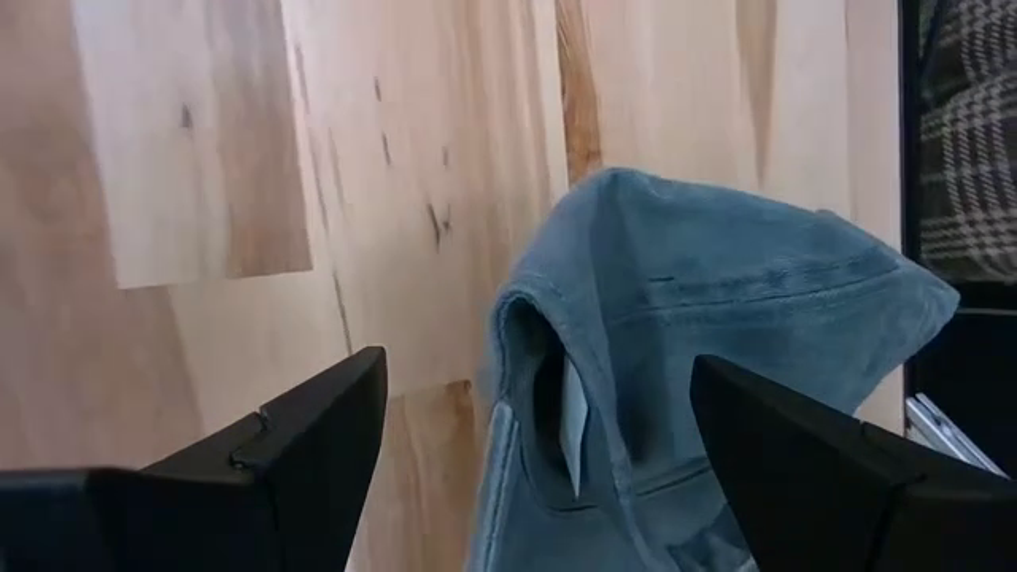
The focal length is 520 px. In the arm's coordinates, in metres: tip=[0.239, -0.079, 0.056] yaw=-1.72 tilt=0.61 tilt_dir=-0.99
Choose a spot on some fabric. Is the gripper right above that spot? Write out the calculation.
Fabric: pixel (676, 270)
Going straight down, the gripper lands at: (450, 356)
Error right in the picture ~ 0.049 m
Error up in the picture ~ 0.027 m
Picture right, in the arm's axes = (cos(yaw), sin(yaw)) = (cos(-1.72), sin(-1.72)) = (-0.149, -0.989)
Picture up, in the arm's axes = (-sin(yaw), cos(yaw)) = (0.989, -0.149)
Move = error right * picture right + error up * picture up = 0.049 * (-0.149, -0.989) + 0.027 * (0.989, -0.149) = (0.019, -0.052) m
New position = tip + move = (0.239, -0.079) + (0.019, -0.052) = (0.258, -0.131) m
Length of the move = sqrt(0.019**2 + (-0.052)**2) = 0.055 m
Lined up (within 0.02 m)? 0.055 >= 0.02, so no
